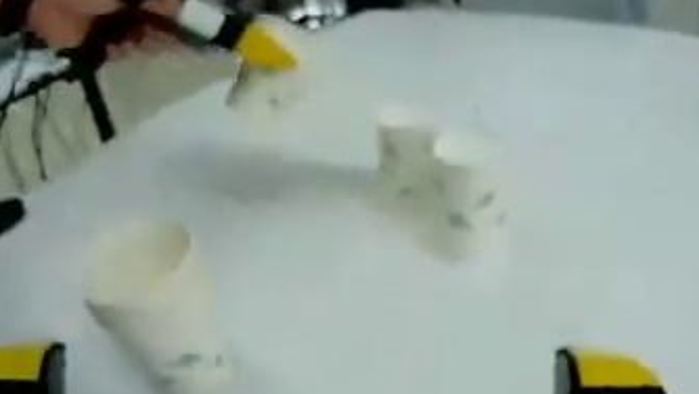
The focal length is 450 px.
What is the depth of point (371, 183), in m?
0.440
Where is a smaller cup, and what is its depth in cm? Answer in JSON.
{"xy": [404, 133], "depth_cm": 35.2}
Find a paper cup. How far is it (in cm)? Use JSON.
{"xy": [137, 307], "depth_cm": 19.5}
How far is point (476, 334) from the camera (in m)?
0.256
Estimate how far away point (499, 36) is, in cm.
83.4
